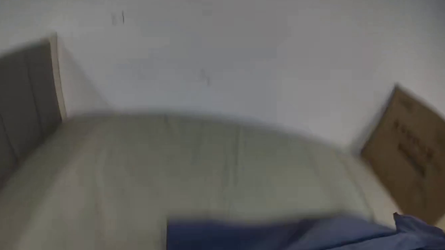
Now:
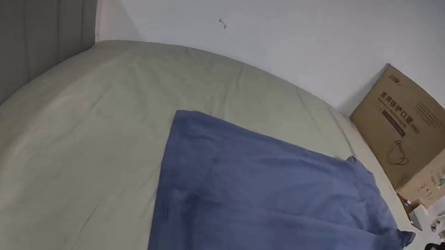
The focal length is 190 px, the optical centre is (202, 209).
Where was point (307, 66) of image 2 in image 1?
[310, 107]
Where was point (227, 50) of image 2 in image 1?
[213, 107]
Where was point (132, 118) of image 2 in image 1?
out of view
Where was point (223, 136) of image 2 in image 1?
out of view
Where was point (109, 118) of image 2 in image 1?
out of view
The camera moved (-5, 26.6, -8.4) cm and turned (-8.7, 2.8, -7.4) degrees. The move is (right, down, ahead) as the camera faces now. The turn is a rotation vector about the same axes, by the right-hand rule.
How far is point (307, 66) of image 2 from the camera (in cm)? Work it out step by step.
In image 1: (310, 107)
Lens distortion: too large to triangulate
Depth ≈ 69.5 cm
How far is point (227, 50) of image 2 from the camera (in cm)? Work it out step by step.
In image 1: (213, 107)
Lens distortion: too large to triangulate
Depth ≈ 69.7 cm
